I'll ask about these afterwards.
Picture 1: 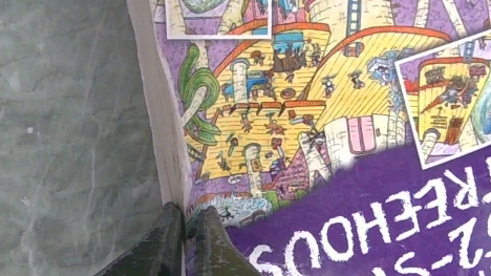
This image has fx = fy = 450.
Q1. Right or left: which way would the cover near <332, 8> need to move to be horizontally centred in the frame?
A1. left

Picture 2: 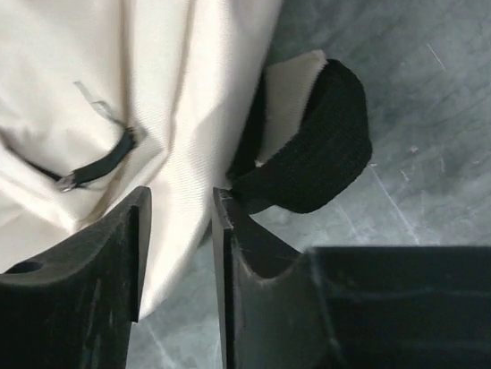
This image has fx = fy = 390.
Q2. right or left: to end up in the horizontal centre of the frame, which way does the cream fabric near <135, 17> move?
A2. right

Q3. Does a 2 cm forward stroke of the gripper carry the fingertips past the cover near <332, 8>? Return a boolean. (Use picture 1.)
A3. false

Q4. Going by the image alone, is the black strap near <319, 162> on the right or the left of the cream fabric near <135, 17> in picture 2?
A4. right

